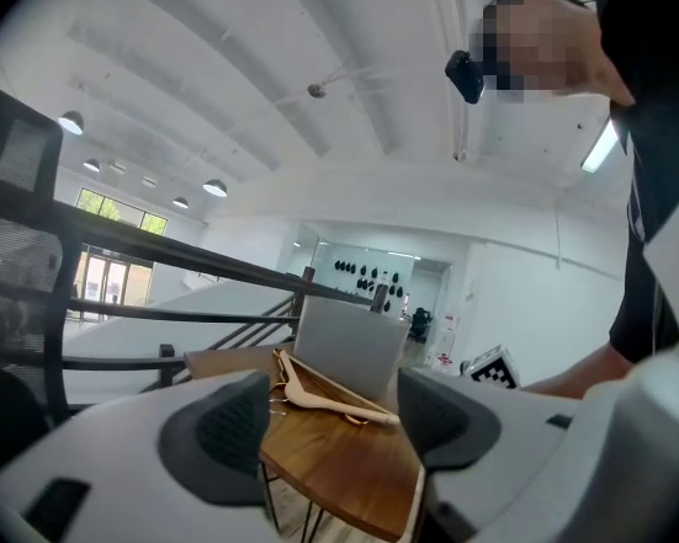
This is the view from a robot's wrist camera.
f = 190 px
How far back from the lens is the point seen at (353,342), in centimeters?
Answer: Close to 51 cm.
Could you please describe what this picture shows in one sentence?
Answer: A gripper's two jaws with dark pads point toward a wooden table holding clothes hangers and a grey panel-like object, in a bright white room with a dark railing and a person standing at the right.
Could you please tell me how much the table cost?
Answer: I'm sorry, but the photo can't tell me the table's price.
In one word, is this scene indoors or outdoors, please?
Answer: Indoors
